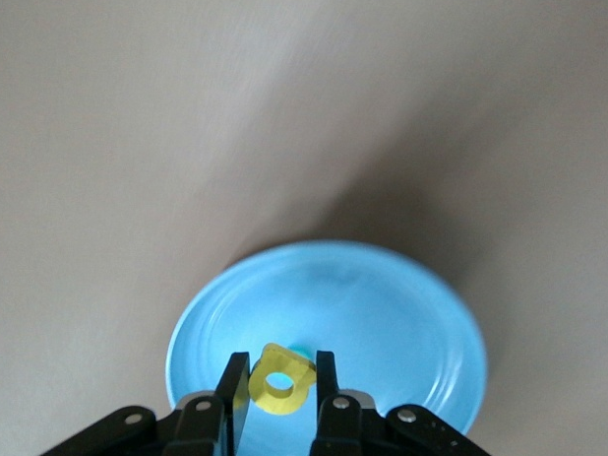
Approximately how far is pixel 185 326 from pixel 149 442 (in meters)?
0.126

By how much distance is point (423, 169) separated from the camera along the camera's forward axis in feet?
0.706

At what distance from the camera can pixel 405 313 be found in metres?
0.233

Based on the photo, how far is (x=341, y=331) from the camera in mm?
243

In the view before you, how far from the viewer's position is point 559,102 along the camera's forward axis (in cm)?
20.1

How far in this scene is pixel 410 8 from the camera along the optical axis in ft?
0.623

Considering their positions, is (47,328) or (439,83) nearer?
(439,83)

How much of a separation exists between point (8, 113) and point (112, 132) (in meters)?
0.059

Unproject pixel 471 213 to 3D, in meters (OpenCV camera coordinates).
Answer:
(0.098, -0.009, 0.222)

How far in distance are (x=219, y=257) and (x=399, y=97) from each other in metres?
0.140

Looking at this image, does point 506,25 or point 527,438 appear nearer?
point 506,25

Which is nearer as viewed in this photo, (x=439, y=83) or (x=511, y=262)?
(x=439, y=83)

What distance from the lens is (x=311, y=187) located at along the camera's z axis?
0.724ft

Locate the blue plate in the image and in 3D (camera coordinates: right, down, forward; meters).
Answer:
[381, 303], at (0.047, 0.046, 0.233)

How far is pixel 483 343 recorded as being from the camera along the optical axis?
25.0cm

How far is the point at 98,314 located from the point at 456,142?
0.249m

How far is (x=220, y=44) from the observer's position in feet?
0.651

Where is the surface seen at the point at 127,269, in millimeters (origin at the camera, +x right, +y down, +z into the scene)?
(-112, 26, 242)
